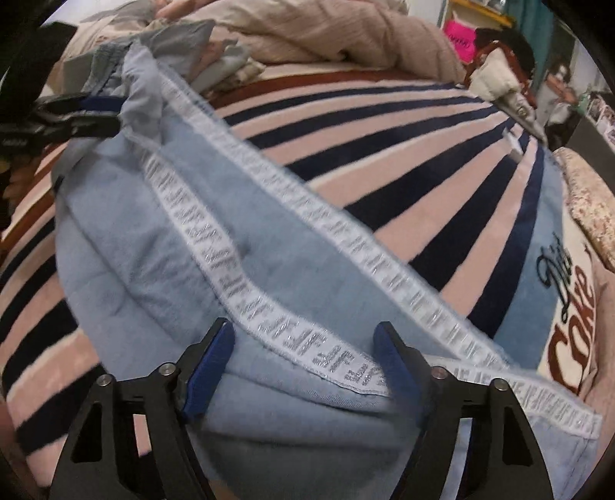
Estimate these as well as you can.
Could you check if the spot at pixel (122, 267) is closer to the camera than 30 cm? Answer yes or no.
Yes.
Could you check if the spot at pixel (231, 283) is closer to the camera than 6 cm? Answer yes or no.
No.
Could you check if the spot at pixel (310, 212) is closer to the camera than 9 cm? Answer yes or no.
No.
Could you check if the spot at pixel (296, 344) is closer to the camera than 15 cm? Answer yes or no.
Yes.
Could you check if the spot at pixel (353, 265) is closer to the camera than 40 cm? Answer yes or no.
Yes.
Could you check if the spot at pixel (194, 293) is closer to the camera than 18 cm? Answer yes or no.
Yes.
